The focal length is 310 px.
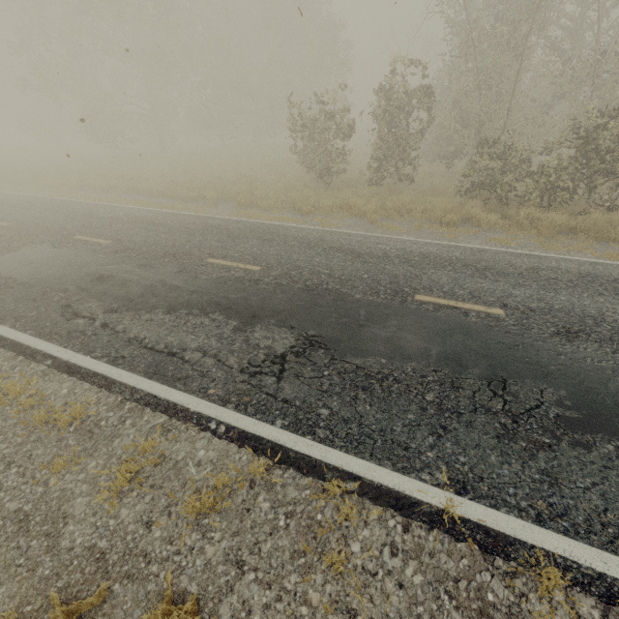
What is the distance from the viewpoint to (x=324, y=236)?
30.1ft

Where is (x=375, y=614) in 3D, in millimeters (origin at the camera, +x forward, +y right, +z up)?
(2438, 522, -2403)

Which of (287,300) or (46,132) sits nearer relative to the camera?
(287,300)

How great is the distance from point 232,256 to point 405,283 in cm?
426

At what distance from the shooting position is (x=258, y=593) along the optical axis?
2.56m

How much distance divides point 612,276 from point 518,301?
9.32 ft

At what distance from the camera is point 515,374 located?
166 inches

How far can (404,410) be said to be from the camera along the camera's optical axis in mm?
3818

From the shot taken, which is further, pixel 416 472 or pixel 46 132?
pixel 46 132

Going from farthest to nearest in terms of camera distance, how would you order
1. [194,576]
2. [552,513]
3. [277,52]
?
[277,52]
[552,513]
[194,576]

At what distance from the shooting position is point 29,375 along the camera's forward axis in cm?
472

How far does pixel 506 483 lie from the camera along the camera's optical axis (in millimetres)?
3088

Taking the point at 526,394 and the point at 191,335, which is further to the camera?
the point at 191,335

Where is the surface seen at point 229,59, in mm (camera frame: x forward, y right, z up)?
(24422, -6296, 19728)

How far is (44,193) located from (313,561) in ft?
69.0

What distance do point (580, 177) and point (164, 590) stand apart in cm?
1417

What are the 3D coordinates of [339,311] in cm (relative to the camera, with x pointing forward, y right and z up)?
(561, 55, -4)

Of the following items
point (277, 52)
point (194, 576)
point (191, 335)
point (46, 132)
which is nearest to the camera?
point (194, 576)

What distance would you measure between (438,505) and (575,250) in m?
8.71

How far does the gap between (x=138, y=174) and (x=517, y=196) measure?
21.3m

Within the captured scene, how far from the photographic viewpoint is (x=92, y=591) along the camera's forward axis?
259cm

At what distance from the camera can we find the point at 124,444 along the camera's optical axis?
3623 millimetres

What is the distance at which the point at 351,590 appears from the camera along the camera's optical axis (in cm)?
256
